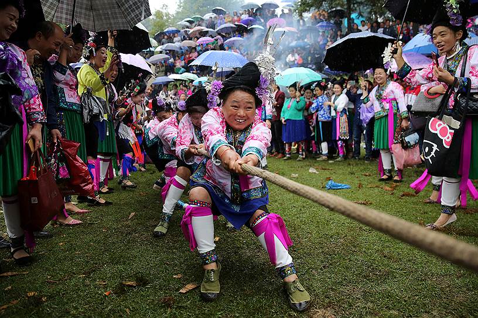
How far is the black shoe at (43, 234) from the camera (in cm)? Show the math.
Opposite edges: (33, 234), (50, 234)
Real size across the view ≈ 17.5 cm
Size in pixels = 50 − 33 = 17 px
Focal length ≈ 350 px
Distance from the camera = focal length × real size / size in pixels = 350 × 17.5 / 17 = 360.3 cm
